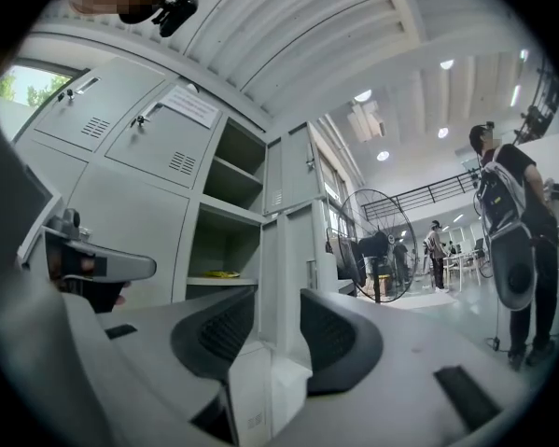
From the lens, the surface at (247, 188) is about 26.9 in away.
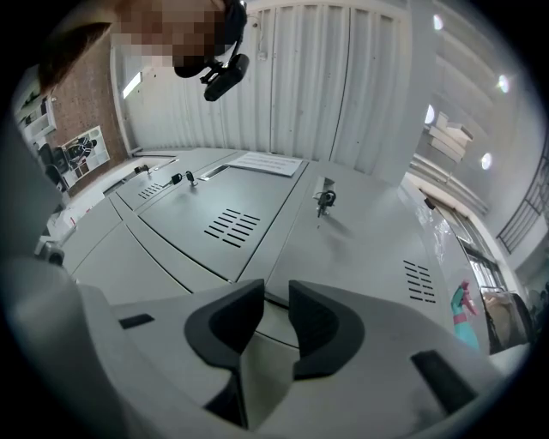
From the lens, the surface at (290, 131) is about 52.4 in away.
